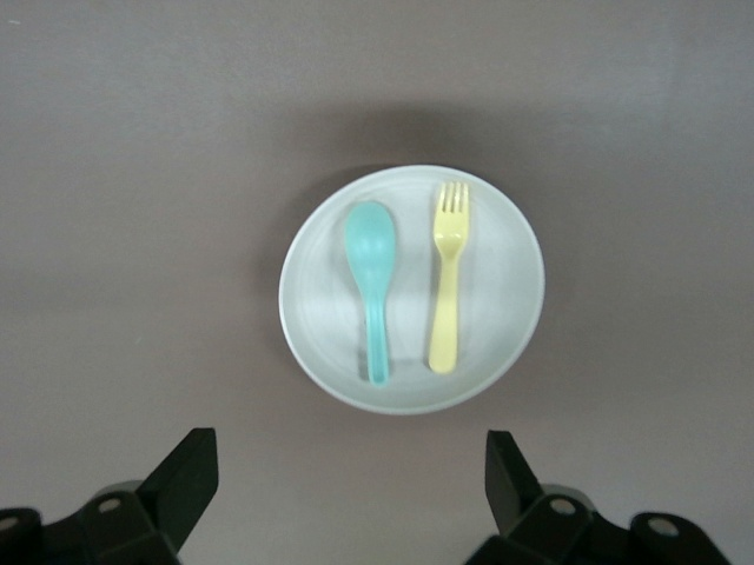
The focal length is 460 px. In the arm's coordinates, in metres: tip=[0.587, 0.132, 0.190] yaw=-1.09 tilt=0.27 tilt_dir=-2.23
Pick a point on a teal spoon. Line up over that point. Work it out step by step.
Teal spoon: at (370, 232)
Where the gripper would land: (336, 287)
Offset right in the picture ≈ 0.025 m
Offset up in the picture ≈ 0.044 m
Picture right, in the arm's axes = (cos(yaw), sin(yaw)) = (cos(-1.09), sin(-1.09)) = (0.462, -0.887)
Picture up, in the arm's axes = (-sin(yaw), cos(yaw)) = (0.887, 0.462)
Move = offset right × picture right + offset up × picture up = 0.025 × (0.462, -0.887) + 0.044 × (0.887, 0.462) = (0.051, -0.002) m
New position = tip + move = (0.587, 0.132) + (0.051, -0.002) = (0.638, 0.130) m
Length of the move = √(0.051² + (-0.002)²) = 0.051 m
Already lined up (within 0.02 m)? 0.051 ≥ 0.02, so no
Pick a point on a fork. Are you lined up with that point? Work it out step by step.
Fork: at (451, 214)
Where the gripper would land: (336, 287)
Offset right in the picture ≈ 0.085 m
Offset up in the picture ≈ 0.054 m
Picture right, in the arm's axes = (cos(yaw), sin(yaw)) = (cos(-1.09), sin(-1.09)) = (0.462, -0.887)
Picture up, in the arm's axes = (-sin(yaw), cos(yaw)) = (0.887, 0.462)
Move = offset right × picture right + offset up × picture up = 0.085 × (0.462, -0.887) + 0.054 × (0.887, 0.462) = (0.087, -0.050) m
New position = tip + move = (0.587, 0.132) + (0.087, -0.050) = (0.674, 0.082) m
Length of the move = √(0.087² + (-0.050)²) = 0.100 m
Lined up (within 0.02 m)? 0.100 ≥ 0.02, so no
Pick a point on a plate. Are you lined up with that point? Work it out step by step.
Plate: at (501, 279)
Where the gripper would land: (336, 287)
Offset right in the picture ≈ 0.128 m
Offset up in the picture ≈ 0.000 m
Picture right, in the arm's axes = (cos(yaw), sin(yaw)) = (cos(-1.09), sin(-1.09)) = (0.462, -0.887)
Picture up, in the arm's axes = (-sin(yaw), cos(yaw)) = (0.887, 0.462)
Move = offset right × picture right + offset up × picture up = 0.128 × (0.462, -0.887) + 0.000 × (0.887, 0.462) = (0.059, -0.114) m
New position = tip + move = (0.587, 0.132) + (0.059, -0.114) = (0.646, 0.018) m
Length of the move = √(0.059² + (-0.114)²) = 0.128 m
Lined up (within 0.02 m)? 0.128 ≥ 0.02, so no
